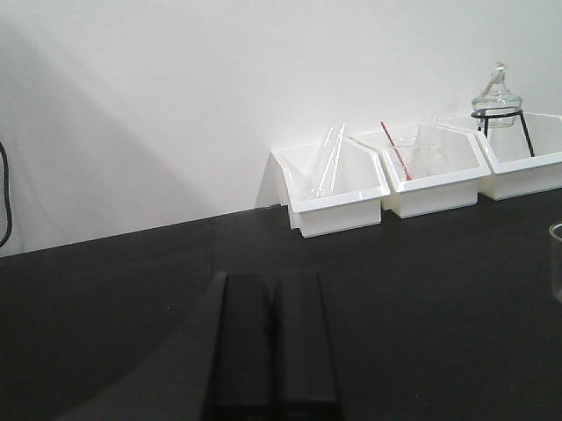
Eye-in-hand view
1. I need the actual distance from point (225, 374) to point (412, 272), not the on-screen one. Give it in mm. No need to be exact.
The distance of point (225, 374) from point (412, 272) is about 499 millimetres.
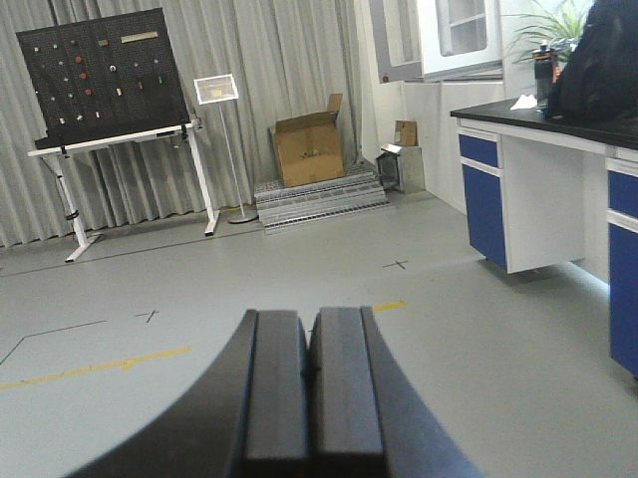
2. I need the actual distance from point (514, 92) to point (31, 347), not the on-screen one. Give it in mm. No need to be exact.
The distance of point (514, 92) from point (31, 347) is about 2624 millimetres.
